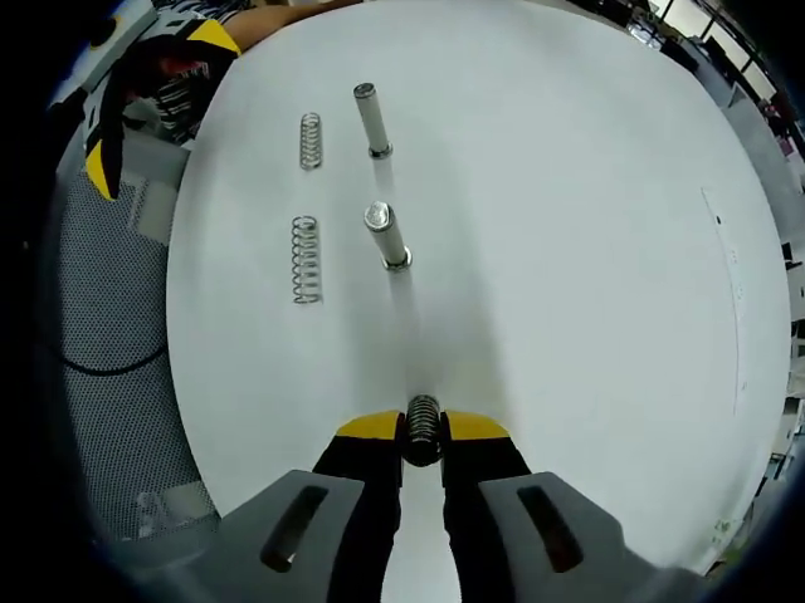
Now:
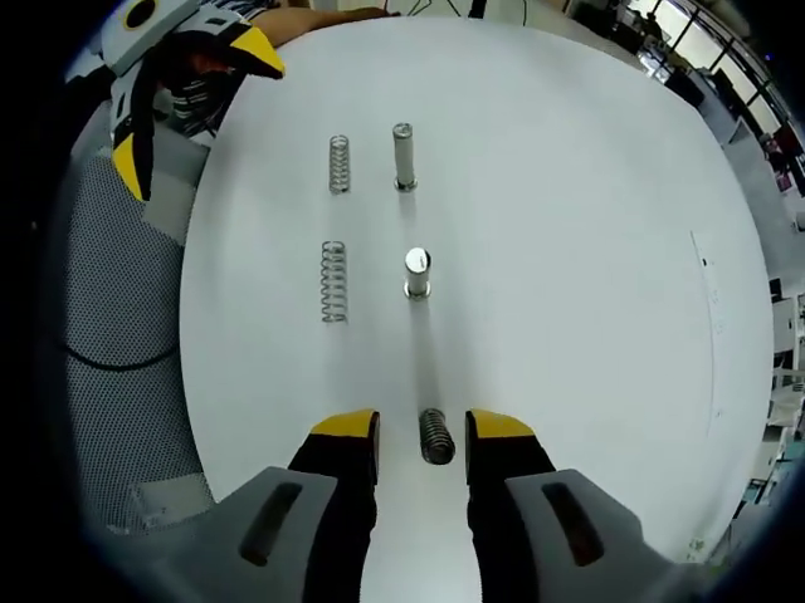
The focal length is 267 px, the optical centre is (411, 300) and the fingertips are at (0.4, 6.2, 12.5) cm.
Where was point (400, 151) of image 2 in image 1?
[364, 112]
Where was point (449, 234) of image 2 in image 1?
[432, 207]
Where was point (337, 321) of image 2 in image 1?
[311, 301]
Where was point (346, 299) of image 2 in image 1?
[320, 277]
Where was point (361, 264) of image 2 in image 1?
[335, 239]
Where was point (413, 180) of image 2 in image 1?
[387, 145]
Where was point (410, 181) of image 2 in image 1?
[385, 147]
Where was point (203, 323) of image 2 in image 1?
[187, 320]
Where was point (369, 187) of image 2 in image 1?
[342, 161]
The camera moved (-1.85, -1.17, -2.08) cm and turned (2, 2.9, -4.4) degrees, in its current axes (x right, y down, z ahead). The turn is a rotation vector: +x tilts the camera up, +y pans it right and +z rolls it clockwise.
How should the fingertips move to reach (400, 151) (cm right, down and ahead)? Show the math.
Same point in image 1: (364, 112)
Lens distortion: too large to triangulate
Estimated depth ≈ 14.6 cm
Right of the camera ≈ -0.7 cm
Down from the camera ≈ -9.2 cm
Offset = (right, down, depth) - fingertips = (-0.7, -9.2, 14.6) - (0.4, 6.2, 12.5) = (-1.1, -15.4, 2.1) cm
Is that point where the fingertips would close? no
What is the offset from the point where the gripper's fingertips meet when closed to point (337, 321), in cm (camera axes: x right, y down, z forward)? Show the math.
Same point in image 1: (311, 301)
Lens distortion: small
With the camera's turn undone = (311, 301) rotated by (-2, -2.9, 4.4) degrees = (295, 302)
Disparity in x = 295 - 337 = -42 px
Pixels from centre = 295 - 411 = -116 px
Depth = (focal length * move right - pixels from centre * move ahead) / disparity = (267 * (-1.85) - (-116) * (-2.08)) / (-42) = (-493.95 - 241.28) / (-42) = -735.23 / (-42) = 17.5 cm
Right of the camera = (x - centre x) * depth / focal length = (337 - 411) * 17.5 / 267 = -4.9 cm
Down from the camera = (y - centre y) * depth / focal length = (321 - 300) * 17.5 / 267 = 1.4 cm
Offset = (right, down, depth) - fingertips = (-4.9, 1.4, 17.5) - (0.4, 6.2, 12.5) = (-5.3, -4.8, 5.0) cm
Is that point where the fingertips would close? no
